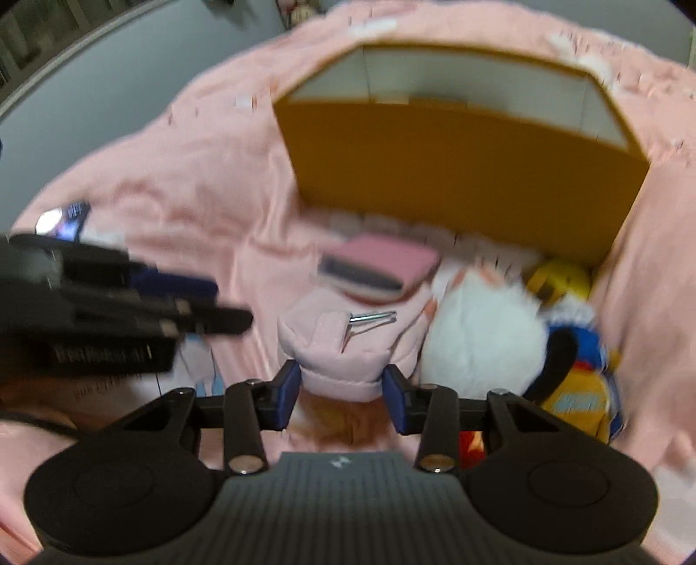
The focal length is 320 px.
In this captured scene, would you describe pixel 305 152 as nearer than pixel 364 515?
No

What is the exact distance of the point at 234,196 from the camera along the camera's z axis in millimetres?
296

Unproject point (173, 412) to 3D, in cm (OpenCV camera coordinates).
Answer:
(-4.5, 3.2, 7.5)

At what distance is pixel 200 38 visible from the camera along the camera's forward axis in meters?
1.164

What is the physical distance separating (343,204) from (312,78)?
0.135m

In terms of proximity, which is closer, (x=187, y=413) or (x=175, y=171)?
(x=187, y=413)

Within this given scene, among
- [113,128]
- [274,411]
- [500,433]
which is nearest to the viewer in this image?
[500,433]

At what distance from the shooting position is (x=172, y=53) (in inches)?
42.53

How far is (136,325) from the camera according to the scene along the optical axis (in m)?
0.104

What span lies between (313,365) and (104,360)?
88 millimetres

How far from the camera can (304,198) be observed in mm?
322

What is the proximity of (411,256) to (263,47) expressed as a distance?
0.724 meters

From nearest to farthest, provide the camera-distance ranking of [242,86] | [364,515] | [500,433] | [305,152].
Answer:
[364,515], [500,433], [305,152], [242,86]

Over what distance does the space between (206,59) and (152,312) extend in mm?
1787

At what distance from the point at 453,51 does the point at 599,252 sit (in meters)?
0.279

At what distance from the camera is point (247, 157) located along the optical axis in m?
0.320

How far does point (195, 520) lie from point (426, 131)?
23.7cm

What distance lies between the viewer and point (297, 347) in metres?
0.148

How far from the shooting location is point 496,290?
18.1 cm

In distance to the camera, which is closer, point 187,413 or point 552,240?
point 187,413

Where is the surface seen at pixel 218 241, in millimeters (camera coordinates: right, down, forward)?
(-116, -49, 290)

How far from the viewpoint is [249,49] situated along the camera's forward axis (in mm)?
1458

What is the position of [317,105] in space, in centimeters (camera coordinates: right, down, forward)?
(-1.9, -14.6, 22.2)
